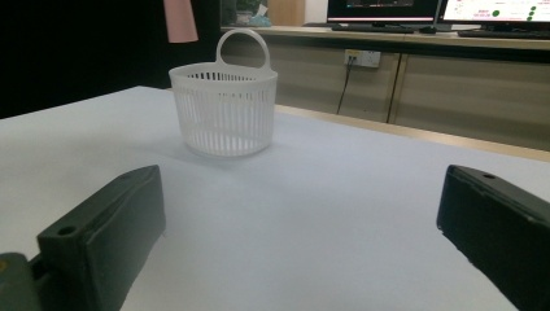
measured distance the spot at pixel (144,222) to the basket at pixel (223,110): 9.8 inches.
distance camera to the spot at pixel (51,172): 12.4 inches.
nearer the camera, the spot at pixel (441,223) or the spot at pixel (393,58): The spot at pixel (441,223).
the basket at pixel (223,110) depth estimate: 12.3 inches.
